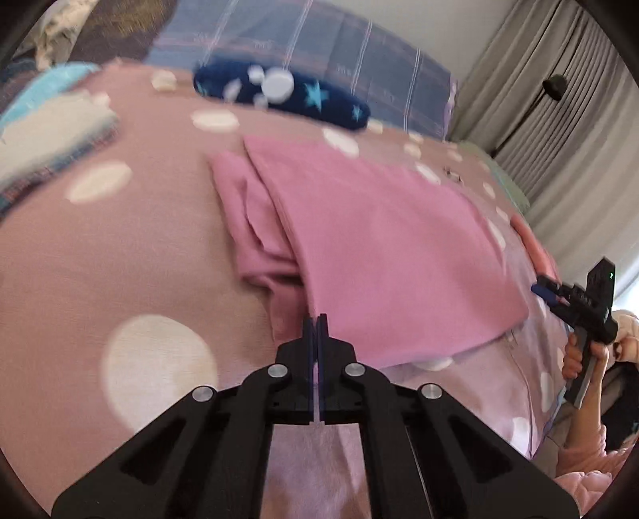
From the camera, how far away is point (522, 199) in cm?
82.3

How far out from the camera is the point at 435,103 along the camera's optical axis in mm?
1003

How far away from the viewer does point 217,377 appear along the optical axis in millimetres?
114

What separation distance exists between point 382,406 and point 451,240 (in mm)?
289

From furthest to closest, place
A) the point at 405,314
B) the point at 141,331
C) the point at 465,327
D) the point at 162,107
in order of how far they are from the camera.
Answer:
the point at 162,107
the point at 465,327
the point at 405,314
the point at 141,331

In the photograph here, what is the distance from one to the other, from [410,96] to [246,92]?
0.970 m

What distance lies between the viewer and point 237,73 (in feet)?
1.074

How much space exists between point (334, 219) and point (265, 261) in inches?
3.26

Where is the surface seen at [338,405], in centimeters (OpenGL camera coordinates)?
(0.7, -4.5, -6.6)

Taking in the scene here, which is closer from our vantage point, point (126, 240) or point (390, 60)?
point (126, 240)

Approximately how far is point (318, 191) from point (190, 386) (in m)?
0.198

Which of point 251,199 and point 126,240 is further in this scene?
point 251,199

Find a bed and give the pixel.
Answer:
(80, 256)

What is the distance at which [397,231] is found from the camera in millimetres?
248

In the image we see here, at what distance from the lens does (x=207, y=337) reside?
12.5 cm

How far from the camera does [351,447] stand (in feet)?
0.369

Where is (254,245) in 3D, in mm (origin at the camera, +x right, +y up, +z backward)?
(-42, 10, -163)

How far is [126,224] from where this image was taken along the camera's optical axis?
0.140m
